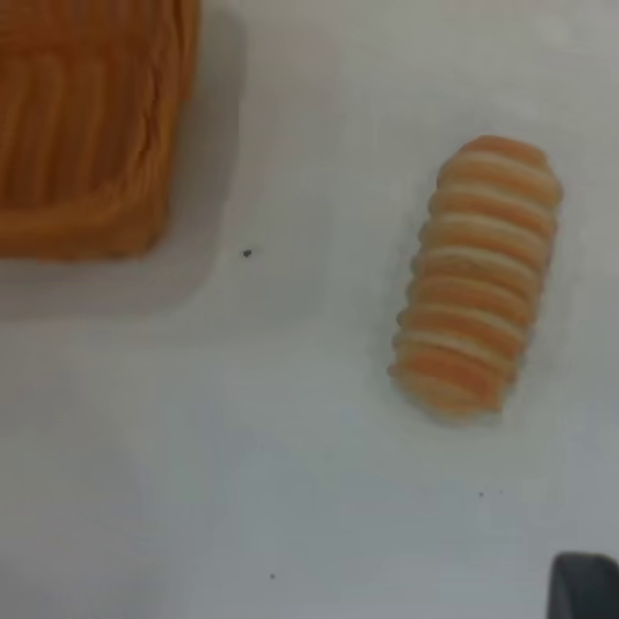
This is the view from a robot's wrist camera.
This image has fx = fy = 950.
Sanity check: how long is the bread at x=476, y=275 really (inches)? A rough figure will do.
6 in.
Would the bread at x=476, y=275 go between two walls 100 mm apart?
Yes.
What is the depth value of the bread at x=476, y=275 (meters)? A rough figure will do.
0.44 m.
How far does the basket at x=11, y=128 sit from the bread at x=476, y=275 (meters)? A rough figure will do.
0.28 m.
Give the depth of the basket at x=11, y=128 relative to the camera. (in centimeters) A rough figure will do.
53 cm.
